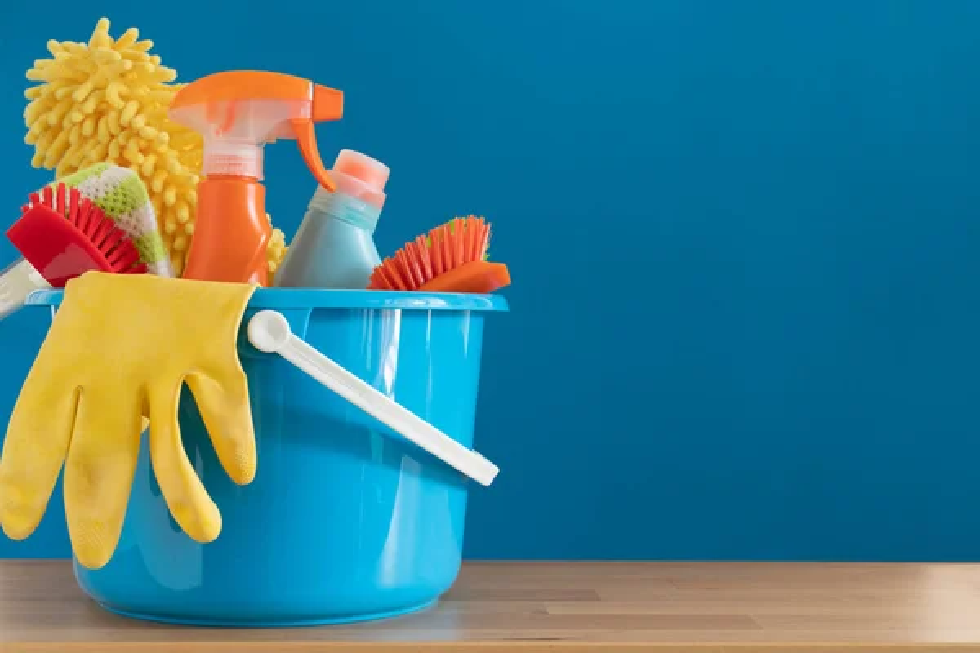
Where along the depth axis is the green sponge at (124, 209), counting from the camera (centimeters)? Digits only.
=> 110.3
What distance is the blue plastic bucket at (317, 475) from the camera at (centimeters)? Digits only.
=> 105.0
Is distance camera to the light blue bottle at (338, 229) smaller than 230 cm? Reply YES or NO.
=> YES
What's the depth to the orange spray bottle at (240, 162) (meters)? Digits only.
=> 1.109
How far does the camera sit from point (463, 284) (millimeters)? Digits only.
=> 1106
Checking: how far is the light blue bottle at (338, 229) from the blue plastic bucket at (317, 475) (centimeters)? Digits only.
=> 16.6
